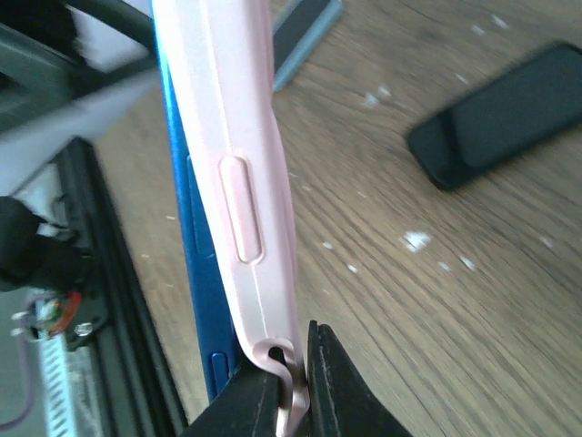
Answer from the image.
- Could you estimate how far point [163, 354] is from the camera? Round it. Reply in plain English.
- In camera coordinates, point [163, 354] has a depth of 0.36m.
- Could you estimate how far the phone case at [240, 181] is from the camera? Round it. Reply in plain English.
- In camera coordinates, the phone case at [240, 181] has a depth of 0.05m.
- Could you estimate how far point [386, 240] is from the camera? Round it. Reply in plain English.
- In camera coordinates, point [386, 240] has a depth of 0.30m.
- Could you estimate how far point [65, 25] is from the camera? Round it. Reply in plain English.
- In camera coordinates, point [65, 25] has a depth of 0.16m.
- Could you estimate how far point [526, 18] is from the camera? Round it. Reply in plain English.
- In camera coordinates, point [526, 18] has a depth of 0.33m.
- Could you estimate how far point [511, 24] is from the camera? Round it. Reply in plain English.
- In camera coordinates, point [511, 24] has a depth of 0.34m.
